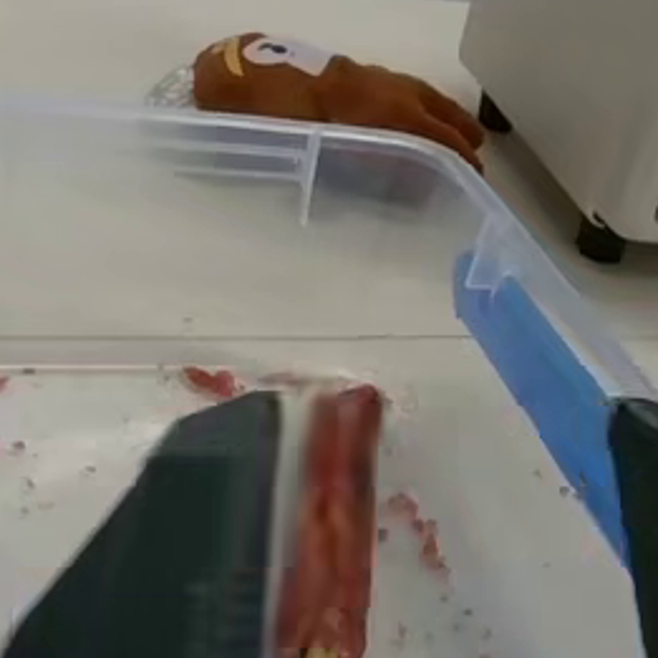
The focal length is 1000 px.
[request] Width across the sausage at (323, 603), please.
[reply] Approximately 0.016 m
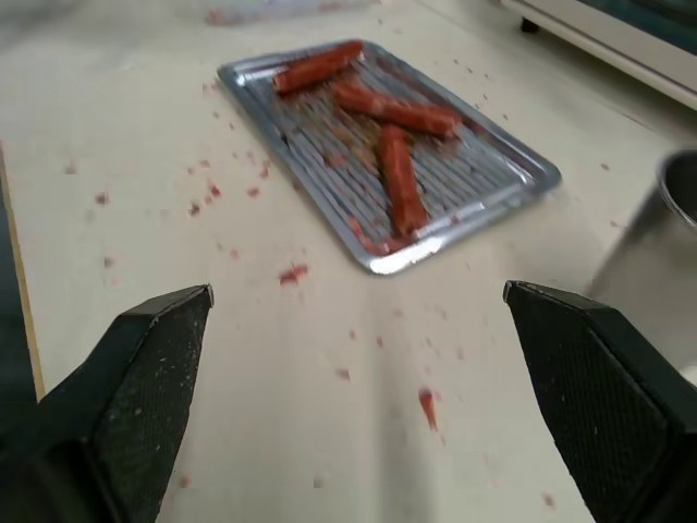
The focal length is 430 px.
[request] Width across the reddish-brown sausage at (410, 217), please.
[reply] Approximately 0.016 m
